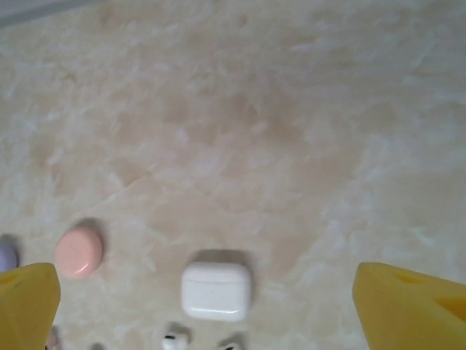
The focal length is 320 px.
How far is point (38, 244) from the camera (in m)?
0.347
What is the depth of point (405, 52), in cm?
29.3
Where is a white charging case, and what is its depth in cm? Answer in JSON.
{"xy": [216, 289], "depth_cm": 26.7}
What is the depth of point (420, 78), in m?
0.282
